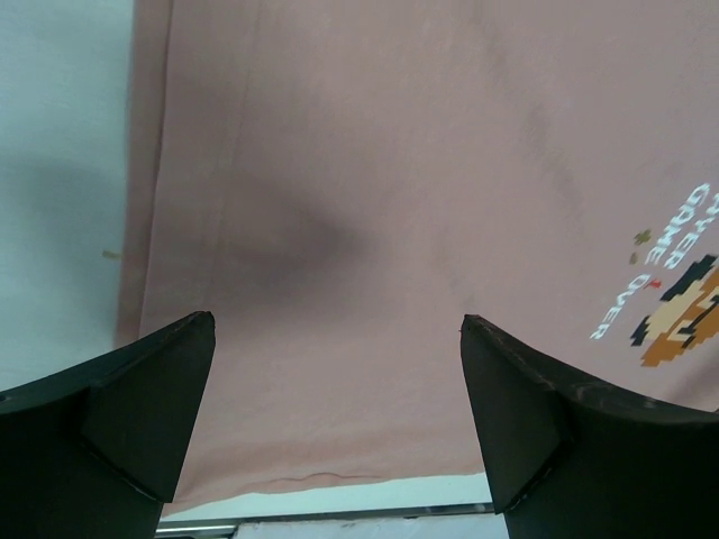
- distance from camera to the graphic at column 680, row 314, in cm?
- 33.2 cm.
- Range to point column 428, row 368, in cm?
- 28.0 cm.
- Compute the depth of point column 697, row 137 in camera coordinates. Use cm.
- 23.1 cm.
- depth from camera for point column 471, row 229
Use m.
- 0.222 m.
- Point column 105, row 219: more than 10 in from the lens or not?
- No.
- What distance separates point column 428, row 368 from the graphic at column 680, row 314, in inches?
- 8.3 in.
